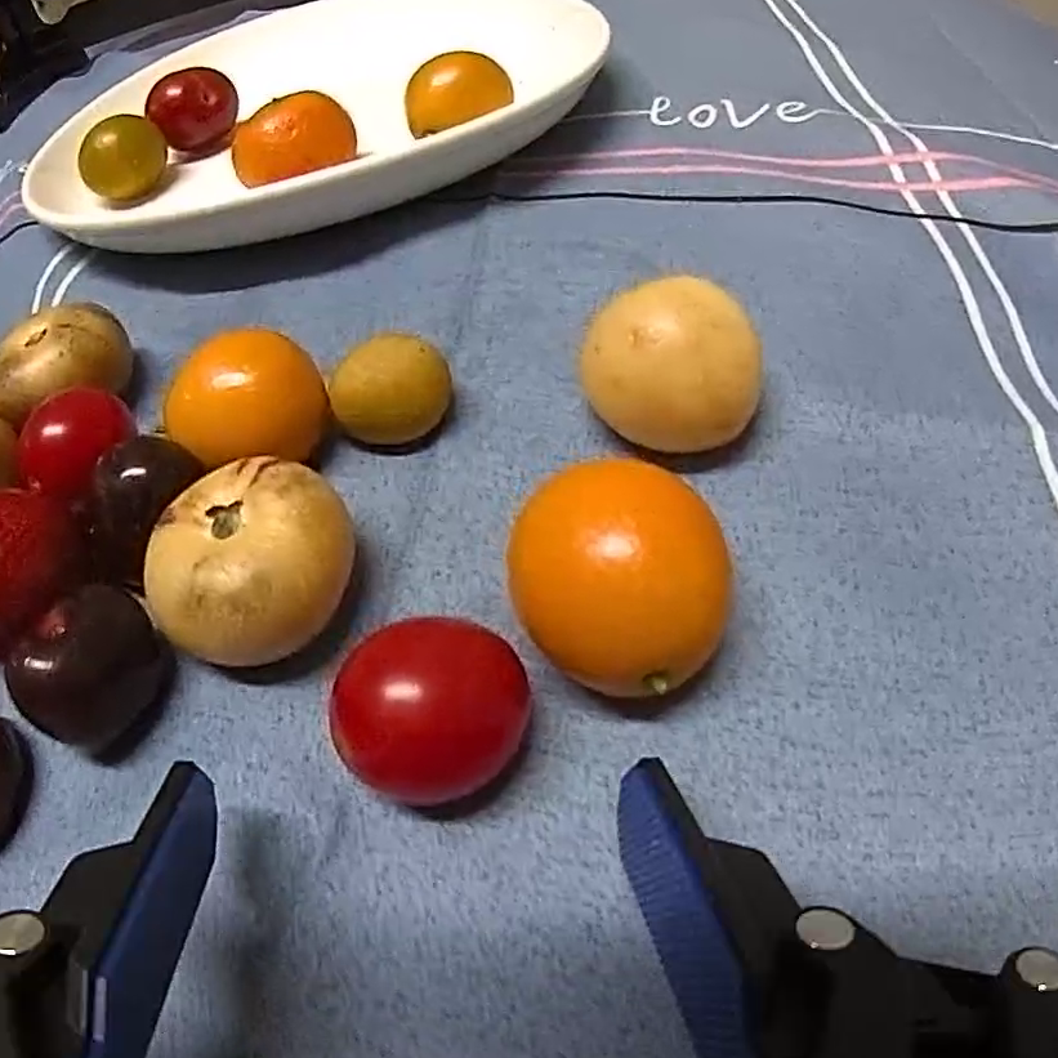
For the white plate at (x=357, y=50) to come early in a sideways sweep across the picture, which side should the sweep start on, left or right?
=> Left.
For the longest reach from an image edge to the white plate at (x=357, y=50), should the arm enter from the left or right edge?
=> Right.
